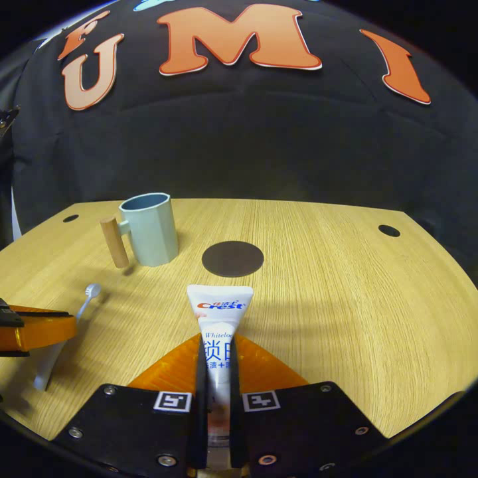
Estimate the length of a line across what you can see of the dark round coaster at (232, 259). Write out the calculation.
Physical size ≈ 8.6 cm
Opposite edges: (202, 259), (263, 259)
Apparent size = 263 - 202 = 61 px
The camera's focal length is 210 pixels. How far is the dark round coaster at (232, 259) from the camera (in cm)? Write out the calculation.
Depth = focal length * physical size / apparent size = 210 * 8.6 / 61 = 29.6 cm
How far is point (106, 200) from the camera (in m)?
0.60
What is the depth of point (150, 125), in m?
0.42
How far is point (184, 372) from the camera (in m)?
0.09
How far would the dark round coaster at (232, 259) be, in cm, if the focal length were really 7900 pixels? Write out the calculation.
Depth = focal length * physical size / apparent size = 7900 * 8.6 / 61 = 1113.8 cm
